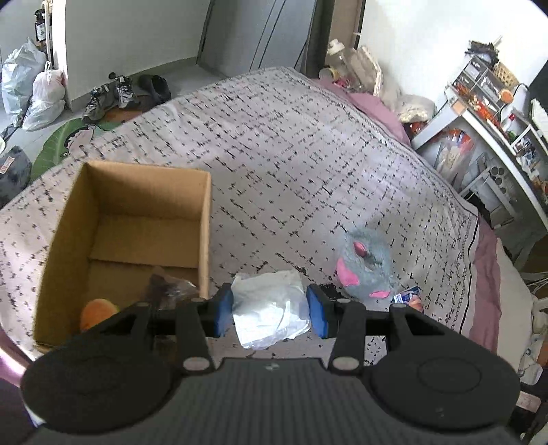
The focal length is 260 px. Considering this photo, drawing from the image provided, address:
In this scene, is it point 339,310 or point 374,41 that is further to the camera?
point 374,41

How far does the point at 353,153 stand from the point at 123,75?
1.18 metres

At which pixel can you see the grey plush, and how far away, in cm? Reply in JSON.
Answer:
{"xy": [365, 265], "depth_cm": 28.7}

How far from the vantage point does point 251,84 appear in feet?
1.79

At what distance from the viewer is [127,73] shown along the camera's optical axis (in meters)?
1.04

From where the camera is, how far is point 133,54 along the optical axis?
3.229ft

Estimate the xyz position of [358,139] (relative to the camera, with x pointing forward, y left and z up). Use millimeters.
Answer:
(556, -207, 211)

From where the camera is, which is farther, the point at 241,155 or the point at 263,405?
the point at 241,155

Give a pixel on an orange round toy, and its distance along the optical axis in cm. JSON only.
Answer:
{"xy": [98, 308], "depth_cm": 19.9}

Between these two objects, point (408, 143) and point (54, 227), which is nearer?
point (54, 227)

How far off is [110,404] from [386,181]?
1.812ft

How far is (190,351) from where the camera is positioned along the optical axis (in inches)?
2.55

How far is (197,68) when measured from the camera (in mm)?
1384

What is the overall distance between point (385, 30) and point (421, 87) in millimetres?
301

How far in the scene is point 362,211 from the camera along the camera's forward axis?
0.41 m

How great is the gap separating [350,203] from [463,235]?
38.3 centimetres

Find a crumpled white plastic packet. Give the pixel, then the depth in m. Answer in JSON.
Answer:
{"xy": [269, 308], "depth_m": 0.128}

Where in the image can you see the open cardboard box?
(204, 219)

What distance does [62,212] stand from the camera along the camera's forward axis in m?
0.18

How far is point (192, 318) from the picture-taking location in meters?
0.08

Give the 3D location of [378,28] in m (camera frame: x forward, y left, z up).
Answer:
(0.784, -0.470, 0.873)
